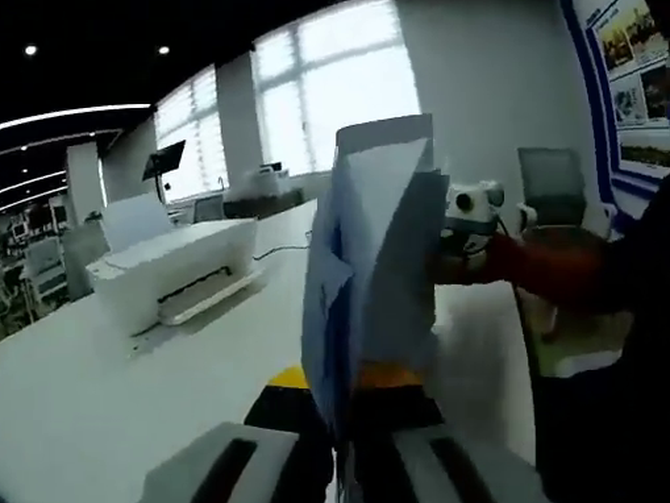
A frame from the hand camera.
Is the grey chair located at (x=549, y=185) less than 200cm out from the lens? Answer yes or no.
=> Yes
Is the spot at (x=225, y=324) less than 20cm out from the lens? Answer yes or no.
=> No
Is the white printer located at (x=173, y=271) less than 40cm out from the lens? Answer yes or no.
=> No
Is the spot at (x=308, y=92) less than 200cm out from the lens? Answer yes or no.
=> No
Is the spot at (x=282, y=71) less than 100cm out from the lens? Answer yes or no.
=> No
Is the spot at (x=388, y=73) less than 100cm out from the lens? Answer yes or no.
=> No
